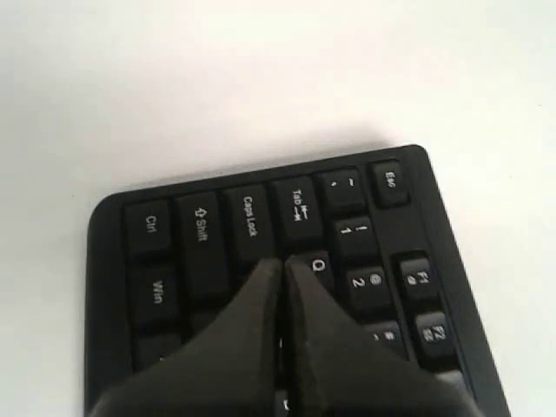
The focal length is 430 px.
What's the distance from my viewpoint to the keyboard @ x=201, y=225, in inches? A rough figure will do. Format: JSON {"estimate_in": 7}
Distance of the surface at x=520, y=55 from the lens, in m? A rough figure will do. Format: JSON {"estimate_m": 0.22}
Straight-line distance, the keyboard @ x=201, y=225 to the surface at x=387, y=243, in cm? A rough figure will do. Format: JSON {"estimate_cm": 7}
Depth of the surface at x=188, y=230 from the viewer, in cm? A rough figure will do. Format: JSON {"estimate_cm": 17}
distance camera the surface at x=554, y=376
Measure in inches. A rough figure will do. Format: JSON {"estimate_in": 7}
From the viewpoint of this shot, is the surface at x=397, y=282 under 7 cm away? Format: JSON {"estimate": false}
